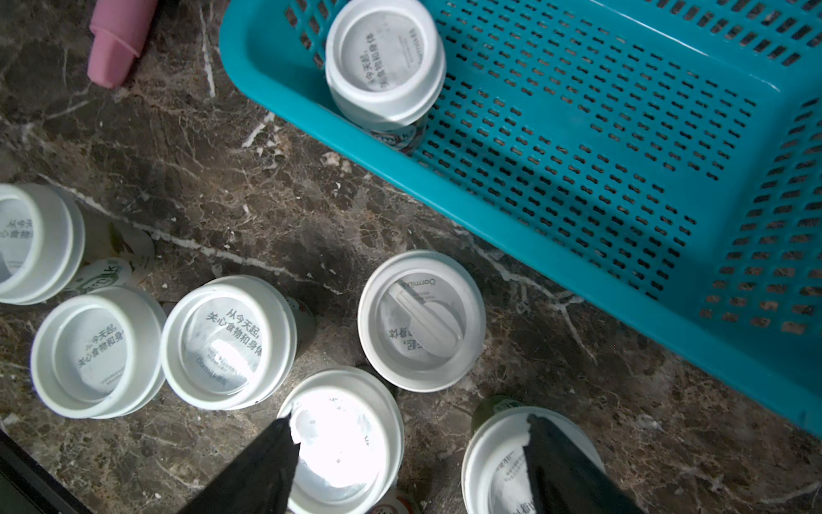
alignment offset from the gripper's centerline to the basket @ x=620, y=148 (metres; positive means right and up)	0.17, 0.06
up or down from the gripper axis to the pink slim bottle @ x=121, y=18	up
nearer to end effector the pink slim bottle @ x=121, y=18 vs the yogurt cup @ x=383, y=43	yogurt cup
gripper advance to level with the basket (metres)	0.18
